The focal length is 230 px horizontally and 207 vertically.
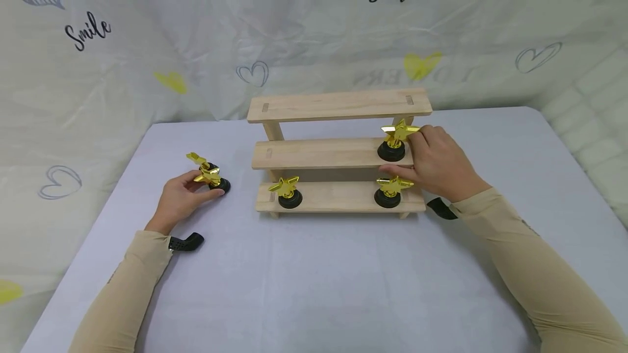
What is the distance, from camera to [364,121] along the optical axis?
0.64 m

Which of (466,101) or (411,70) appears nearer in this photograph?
(411,70)

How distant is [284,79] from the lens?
0.58 meters

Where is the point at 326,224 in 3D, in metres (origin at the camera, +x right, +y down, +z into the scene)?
(0.038, 0.103, 0.442)

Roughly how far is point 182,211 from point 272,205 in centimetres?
16.8

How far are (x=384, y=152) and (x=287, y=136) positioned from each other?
32.0 centimetres

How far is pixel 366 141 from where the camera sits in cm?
41.3

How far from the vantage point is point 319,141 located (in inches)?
16.67

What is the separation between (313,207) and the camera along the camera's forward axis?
0.42 meters

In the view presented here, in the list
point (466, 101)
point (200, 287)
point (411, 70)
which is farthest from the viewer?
point (466, 101)

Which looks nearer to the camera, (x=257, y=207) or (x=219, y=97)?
(x=257, y=207)

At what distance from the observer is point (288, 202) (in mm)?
420

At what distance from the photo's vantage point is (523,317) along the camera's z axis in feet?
1.10

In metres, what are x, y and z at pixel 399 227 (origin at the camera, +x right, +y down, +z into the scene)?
(0.171, 0.104, 0.425)

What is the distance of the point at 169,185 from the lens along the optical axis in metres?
0.44

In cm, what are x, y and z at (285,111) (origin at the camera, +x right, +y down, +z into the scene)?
(-3.6, -12.2, 38.9)

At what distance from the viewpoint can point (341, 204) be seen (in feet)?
1.36

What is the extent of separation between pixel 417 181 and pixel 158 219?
0.45 meters

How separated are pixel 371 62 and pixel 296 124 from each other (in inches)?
10.20

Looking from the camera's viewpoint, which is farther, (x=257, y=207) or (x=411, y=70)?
(x=411, y=70)

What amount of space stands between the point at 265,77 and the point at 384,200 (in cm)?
43.6

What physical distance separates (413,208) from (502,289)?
17.7 centimetres

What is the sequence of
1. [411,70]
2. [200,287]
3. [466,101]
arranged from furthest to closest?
[466,101] → [411,70] → [200,287]
